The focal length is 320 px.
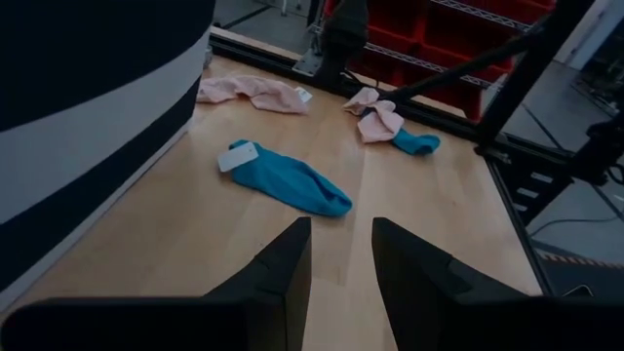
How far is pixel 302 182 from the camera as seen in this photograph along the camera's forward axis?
41.1 cm

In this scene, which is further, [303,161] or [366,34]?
[366,34]

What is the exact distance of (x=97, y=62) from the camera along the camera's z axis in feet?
0.655

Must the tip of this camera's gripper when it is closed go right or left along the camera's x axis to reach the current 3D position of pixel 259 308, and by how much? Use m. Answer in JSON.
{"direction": "left", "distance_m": 0.017}

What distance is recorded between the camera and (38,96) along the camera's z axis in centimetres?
16.9

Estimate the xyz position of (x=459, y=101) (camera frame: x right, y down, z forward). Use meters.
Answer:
(0.953, -0.504, 2.064)

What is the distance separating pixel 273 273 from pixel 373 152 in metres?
0.494

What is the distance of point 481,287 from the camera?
6.2 centimetres

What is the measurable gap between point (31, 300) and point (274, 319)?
289mm

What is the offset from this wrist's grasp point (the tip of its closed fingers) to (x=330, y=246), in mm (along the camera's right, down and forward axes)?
(7, 57, 248)

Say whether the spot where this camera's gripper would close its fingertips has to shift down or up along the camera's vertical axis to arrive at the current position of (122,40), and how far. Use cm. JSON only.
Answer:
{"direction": "up", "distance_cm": 11.3}

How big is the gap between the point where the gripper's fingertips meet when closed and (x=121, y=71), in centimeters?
21.4

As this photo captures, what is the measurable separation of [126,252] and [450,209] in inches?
16.64

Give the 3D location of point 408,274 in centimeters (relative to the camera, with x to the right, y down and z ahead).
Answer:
(2.3, 2.3, 7.6)

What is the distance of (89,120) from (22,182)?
56 mm

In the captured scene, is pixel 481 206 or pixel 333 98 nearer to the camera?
pixel 481 206

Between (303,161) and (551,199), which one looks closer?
(303,161)

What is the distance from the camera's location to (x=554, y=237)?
2.061 metres

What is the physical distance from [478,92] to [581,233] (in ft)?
4.056

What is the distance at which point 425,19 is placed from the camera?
6.518 ft

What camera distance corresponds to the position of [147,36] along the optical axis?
24.1cm

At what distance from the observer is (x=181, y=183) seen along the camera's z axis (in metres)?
0.372

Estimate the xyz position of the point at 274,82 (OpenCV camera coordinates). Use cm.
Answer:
(-7.2, -17.3, 56.9)

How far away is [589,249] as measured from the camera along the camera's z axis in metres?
2.065

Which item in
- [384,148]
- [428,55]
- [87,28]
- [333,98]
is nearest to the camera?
[87,28]

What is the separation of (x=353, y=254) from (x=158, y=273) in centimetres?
19.9

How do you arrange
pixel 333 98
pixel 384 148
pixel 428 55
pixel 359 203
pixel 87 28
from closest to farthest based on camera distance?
pixel 87 28
pixel 359 203
pixel 384 148
pixel 333 98
pixel 428 55
